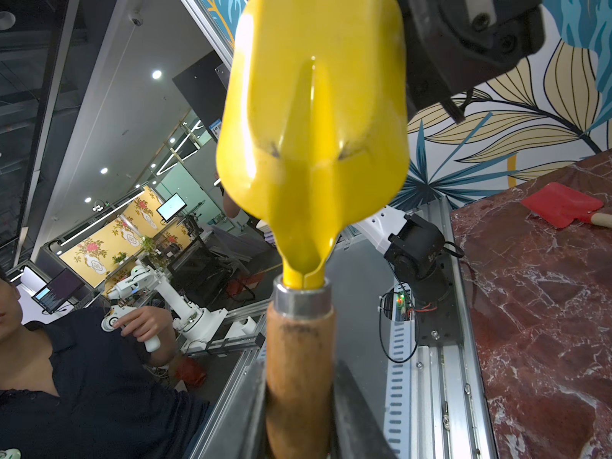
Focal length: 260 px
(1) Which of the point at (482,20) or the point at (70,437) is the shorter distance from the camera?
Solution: point at (482,20)
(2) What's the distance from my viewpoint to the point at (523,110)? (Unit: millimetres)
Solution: 552
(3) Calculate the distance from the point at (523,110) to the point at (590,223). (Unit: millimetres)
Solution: 263
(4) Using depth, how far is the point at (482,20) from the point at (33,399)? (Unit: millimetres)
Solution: 983
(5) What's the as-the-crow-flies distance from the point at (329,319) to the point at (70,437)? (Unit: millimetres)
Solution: 896
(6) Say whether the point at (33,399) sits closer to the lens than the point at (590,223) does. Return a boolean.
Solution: False
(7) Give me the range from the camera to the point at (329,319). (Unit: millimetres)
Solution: 78
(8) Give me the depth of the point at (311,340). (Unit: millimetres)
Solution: 74
